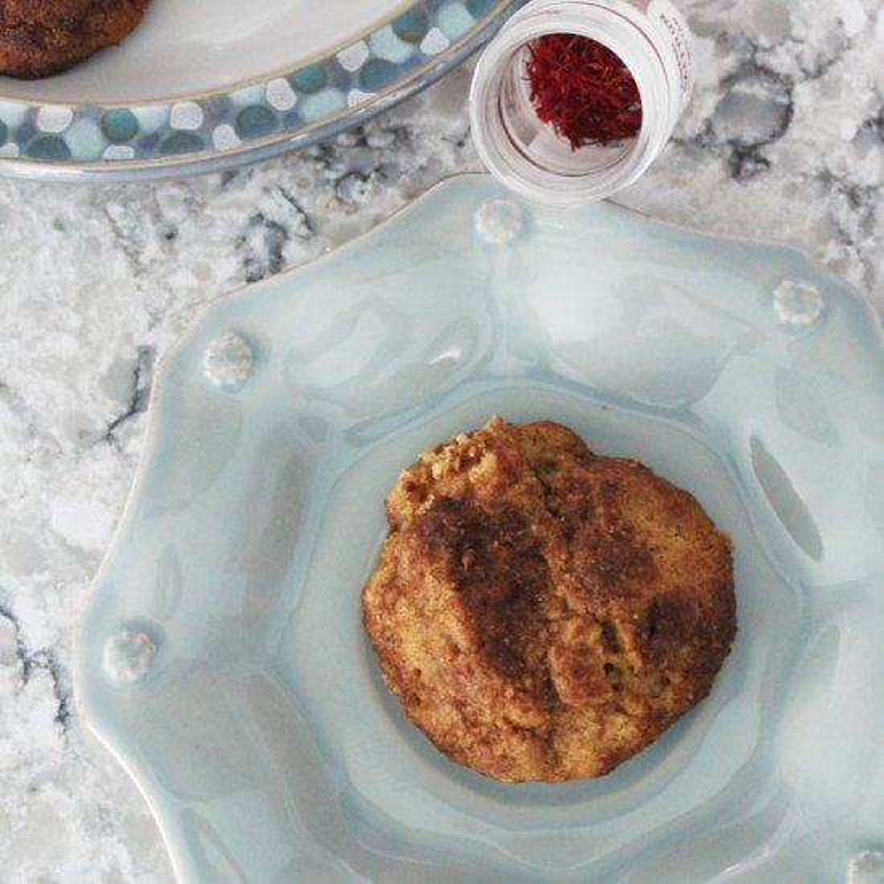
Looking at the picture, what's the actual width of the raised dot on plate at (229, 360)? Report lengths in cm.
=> 1.1 cm.
